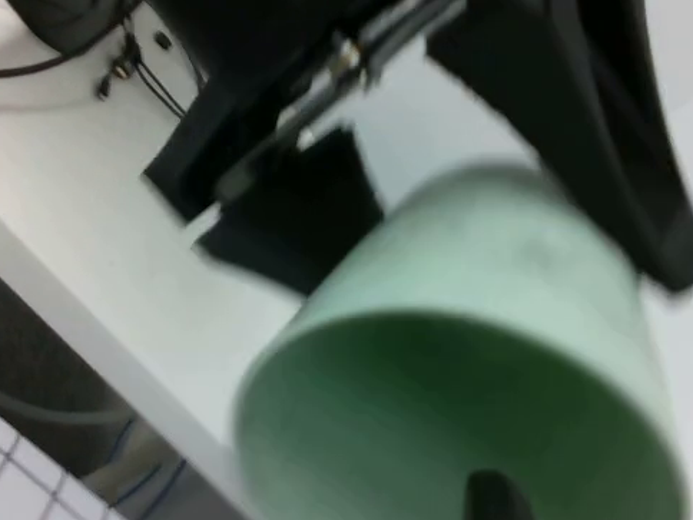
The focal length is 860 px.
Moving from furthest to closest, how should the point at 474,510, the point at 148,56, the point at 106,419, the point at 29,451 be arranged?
the point at 106,419 → the point at 148,56 → the point at 29,451 → the point at 474,510

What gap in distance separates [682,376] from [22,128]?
0.527 m

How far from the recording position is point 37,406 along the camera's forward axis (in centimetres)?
148.8

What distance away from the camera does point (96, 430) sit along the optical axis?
4.858 feet

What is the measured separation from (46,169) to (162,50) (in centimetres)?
25.1

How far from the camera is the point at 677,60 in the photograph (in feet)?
2.963

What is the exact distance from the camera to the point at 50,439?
1.391 metres

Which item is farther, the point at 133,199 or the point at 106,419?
the point at 106,419

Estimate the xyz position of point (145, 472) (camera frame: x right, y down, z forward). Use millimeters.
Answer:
(-308, 325, 1313)

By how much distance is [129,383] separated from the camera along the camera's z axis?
567 mm

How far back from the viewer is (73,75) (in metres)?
0.670

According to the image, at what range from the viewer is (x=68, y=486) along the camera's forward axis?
545mm

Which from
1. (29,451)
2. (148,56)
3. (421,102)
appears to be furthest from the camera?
(421,102)

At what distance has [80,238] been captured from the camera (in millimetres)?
575

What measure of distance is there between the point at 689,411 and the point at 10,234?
502mm

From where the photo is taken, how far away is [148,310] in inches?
23.17

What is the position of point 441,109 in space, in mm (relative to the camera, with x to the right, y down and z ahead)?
(108, -170, 989)

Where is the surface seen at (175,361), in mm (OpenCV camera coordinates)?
(-116, 69, 582)

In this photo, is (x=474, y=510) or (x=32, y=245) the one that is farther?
(x=32, y=245)

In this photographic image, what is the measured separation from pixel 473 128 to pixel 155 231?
1.515ft

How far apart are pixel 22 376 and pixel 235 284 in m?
0.919

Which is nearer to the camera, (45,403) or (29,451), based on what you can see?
(29,451)

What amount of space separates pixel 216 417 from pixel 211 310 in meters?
0.093
